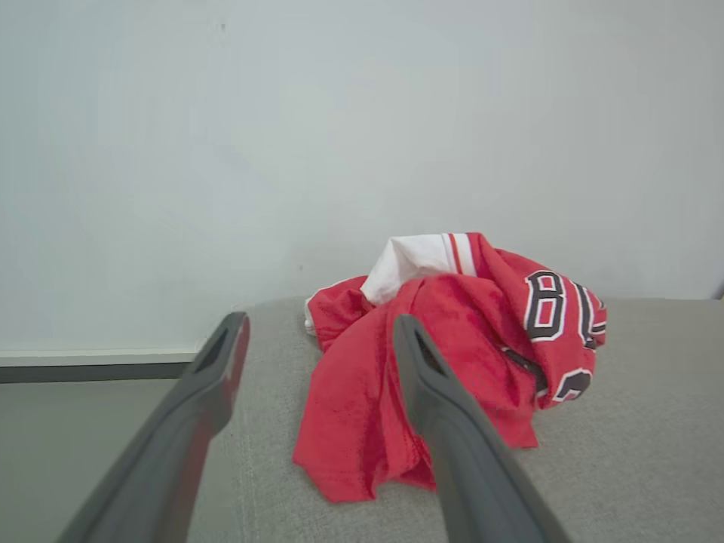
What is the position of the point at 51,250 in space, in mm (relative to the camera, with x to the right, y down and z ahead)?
(-467, -33, 510)

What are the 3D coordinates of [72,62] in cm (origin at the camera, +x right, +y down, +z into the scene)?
(-35.2, -25.6, 42.5)

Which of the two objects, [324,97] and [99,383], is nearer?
[324,97]

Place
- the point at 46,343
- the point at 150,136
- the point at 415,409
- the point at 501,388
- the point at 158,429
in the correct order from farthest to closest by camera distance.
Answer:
the point at 46,343 → the point at 150,136 → the point at 501,388 → the point at 415,409 → the point at 158,429

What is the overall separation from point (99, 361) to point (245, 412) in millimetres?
508

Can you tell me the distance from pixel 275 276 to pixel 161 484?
61.0 cm

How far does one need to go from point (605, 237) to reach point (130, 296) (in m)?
0.964

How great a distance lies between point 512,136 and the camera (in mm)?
664

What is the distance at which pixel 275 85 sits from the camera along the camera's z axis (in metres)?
0.514

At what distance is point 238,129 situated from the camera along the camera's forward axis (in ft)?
1.715

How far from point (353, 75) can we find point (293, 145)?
127 millimetres

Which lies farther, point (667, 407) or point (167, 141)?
point (167, 141)

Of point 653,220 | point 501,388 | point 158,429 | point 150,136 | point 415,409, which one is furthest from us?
point 653,220

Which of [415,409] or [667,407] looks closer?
[415,409]

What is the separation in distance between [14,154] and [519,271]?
611 millimetres

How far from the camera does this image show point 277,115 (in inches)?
20.94

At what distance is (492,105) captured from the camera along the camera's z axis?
625 mm

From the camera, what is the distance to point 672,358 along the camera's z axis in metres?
0.413

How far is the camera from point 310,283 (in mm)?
682

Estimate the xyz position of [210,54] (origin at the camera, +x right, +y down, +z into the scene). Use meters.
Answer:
(-0.194, -0.278, 0.473)

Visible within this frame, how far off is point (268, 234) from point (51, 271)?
1.118 feet

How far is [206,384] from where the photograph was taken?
0.252ft

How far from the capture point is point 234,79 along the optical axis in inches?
19.44
